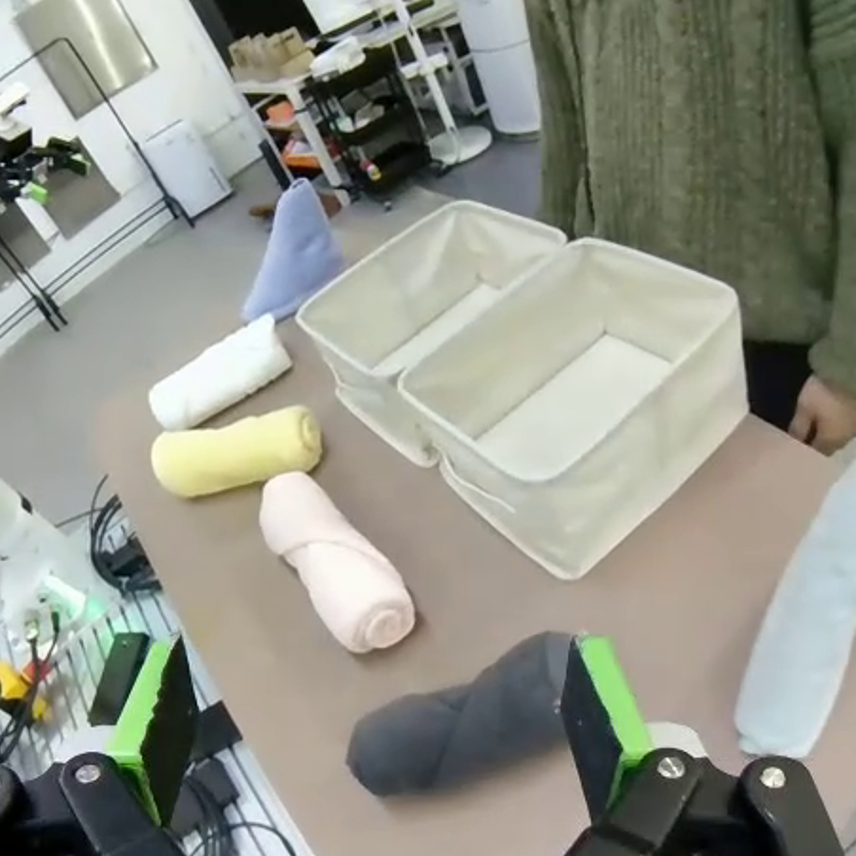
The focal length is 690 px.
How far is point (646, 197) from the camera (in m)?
0.676
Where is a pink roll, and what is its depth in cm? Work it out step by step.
Pixel: (356, 589)
Edges: (303, 583), (364, 539)
Size in pixels = √((364 − 303)² + (583 − 539)²) = 75 px
Actual size ≈ 7.2 cm
Depth = focal length × actual size / size in pixels = 690 × 7.2 / 75 = 66.2 cm
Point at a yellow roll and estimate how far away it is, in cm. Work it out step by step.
Pixel: (197, 463)
Edges: (231, 424), (243, 484)
Size in pixels = √((243 − 231)² + (484 − 424)²) = 61 px
Actual size ≈ 7.4 cm
Depth = focal length × actual size / size in pixels = 690 × 7.4 / 61 = 83.7 cm
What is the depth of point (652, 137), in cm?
61.6
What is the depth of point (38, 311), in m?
4.065
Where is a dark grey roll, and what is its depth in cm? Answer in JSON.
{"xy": [432, 741], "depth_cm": 48.7}
